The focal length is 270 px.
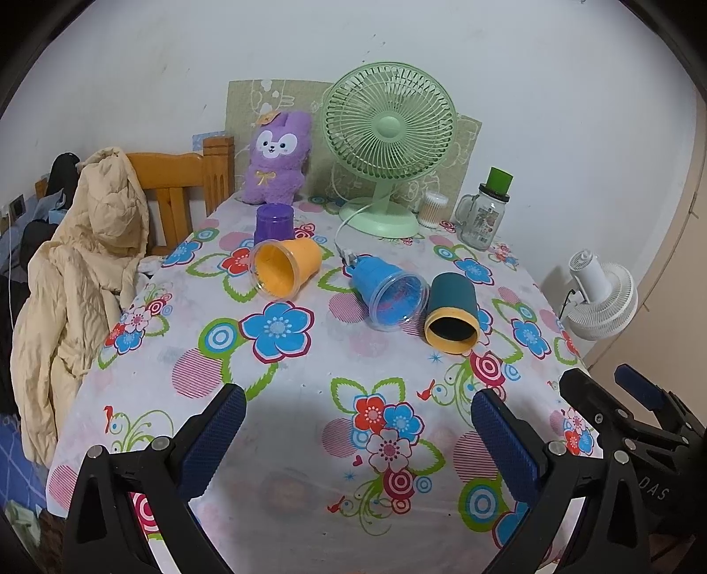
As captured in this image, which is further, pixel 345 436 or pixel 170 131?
pixel 170 131

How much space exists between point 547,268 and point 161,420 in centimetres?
104.4

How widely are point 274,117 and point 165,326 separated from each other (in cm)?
47.3

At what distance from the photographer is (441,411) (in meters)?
0.256

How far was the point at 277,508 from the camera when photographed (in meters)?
0.163

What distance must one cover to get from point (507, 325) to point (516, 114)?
53.7 cm

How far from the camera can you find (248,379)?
0.807 feet

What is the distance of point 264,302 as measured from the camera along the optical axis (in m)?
0.330

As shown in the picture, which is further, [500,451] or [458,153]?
[458,153]

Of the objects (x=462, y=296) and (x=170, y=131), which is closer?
(x=462, y=296)

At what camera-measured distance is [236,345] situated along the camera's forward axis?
0.273 meters

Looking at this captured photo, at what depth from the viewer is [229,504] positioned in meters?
0.156

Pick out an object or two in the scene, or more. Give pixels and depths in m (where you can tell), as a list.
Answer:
- green desk fan (389,146): 0.367 m
- beige jacket (84,282)
- blue cup (389,293)
- green cap (499,181): 0.469 m
- purple cup (274,220): 0.342 m
- orange cup (285,267)

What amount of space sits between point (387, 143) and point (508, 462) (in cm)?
42.5

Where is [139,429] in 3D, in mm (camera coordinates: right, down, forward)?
(-203, 113, 174)

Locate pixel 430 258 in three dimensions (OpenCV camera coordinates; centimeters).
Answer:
(13.7, -9.3, 48.6)

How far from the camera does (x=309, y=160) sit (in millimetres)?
567

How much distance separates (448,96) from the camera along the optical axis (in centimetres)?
30.8
